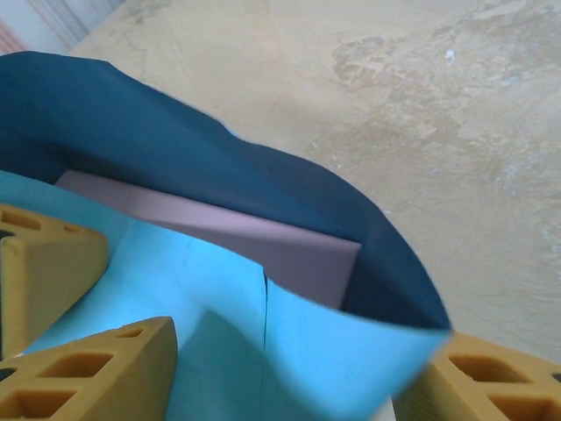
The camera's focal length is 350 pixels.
What is the depth value of the spot at (529,350), in inches? Reply in plain English. -> About 8.0 inches.
What's the camera depth reading for the spot at (103,168), in inches? Reply in plain English. -> 5.7 inches, roughly.
Report the depth value at the spot at (119,339). (in inches) Reply in plain English. -> 3.0 inches, roughly.
